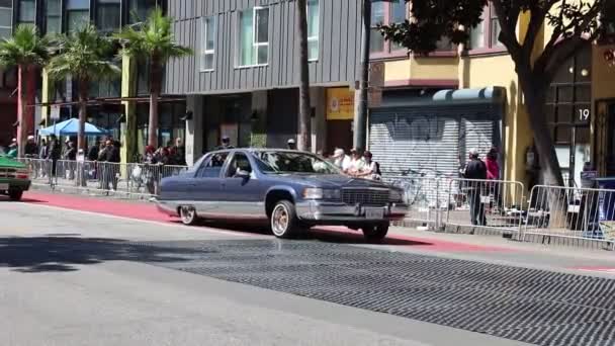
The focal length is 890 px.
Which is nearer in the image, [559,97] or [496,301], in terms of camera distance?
[496,301]

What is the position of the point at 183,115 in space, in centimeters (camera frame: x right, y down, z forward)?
(-534, -246, 3816)

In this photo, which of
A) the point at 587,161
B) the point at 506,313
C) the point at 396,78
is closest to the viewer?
the point at 506,313

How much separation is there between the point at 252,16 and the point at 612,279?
22.6 m

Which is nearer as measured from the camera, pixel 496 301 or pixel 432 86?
pixel 496 301

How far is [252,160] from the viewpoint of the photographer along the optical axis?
16.2 metres

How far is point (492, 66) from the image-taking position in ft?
78.4

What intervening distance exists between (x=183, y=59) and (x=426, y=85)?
13420 mm

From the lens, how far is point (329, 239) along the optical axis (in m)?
15.9

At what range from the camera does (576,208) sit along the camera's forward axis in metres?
16.3

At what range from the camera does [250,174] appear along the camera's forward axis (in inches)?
631

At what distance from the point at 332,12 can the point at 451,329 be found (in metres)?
21.9

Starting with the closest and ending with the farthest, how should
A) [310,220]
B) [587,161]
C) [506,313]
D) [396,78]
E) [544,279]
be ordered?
[506,313] < [544,279] < [310,220] < [587,161] < [396,78]

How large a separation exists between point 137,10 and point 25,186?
18.8m

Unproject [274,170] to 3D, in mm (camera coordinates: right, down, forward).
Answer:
(-593, -46, 15961)

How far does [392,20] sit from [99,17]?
2164 centimetres

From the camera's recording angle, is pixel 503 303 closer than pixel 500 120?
Yes

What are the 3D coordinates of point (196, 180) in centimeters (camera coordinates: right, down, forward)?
(-217, 15, 1734)

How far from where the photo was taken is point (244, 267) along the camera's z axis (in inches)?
449

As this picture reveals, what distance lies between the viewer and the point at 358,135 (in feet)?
72.0

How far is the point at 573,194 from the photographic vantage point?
16.4 meters

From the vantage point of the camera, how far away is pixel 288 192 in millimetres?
15141

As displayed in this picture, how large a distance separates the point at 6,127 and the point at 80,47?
23.0m
